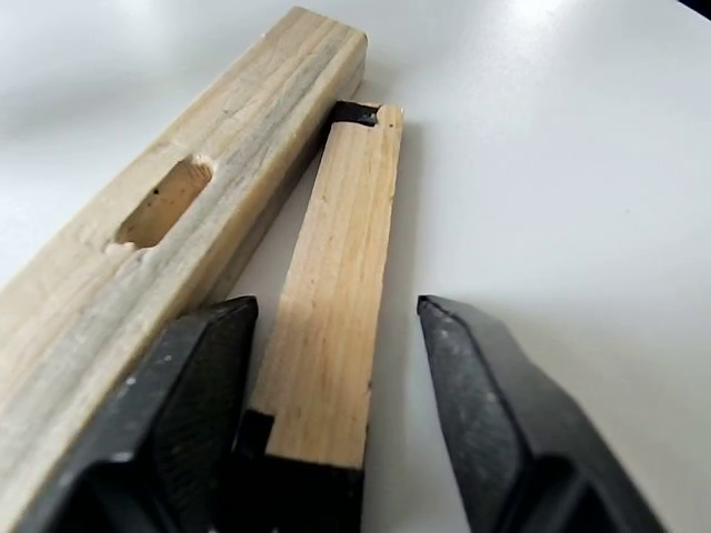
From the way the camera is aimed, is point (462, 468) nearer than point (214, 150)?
Yes

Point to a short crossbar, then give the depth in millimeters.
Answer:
(332,278), 94 millimeters

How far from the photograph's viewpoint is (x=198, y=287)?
0.086m

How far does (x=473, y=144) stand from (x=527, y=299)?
73 millimetres

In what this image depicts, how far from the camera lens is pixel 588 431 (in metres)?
0.055

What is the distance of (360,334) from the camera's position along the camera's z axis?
0.281ft

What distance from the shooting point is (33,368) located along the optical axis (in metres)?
0.070

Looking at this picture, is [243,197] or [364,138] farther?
[364,138]

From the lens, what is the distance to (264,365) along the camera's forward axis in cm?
7.9

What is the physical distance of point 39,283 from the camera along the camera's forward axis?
7.9 centimetres

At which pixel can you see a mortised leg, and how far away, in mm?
(146, 257), 85 mm

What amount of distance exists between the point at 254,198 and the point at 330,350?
0.165ft

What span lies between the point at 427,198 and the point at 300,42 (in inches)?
3.26

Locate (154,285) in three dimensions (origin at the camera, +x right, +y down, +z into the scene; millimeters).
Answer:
(-46, 0, 81)

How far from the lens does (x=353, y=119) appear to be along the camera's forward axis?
132 mm

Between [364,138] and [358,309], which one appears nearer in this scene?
[358,309]

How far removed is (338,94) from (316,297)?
0.093 m

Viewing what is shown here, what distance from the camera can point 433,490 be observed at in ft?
0.262

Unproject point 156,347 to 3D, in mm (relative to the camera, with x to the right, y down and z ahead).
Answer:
(-37, 12, 64)
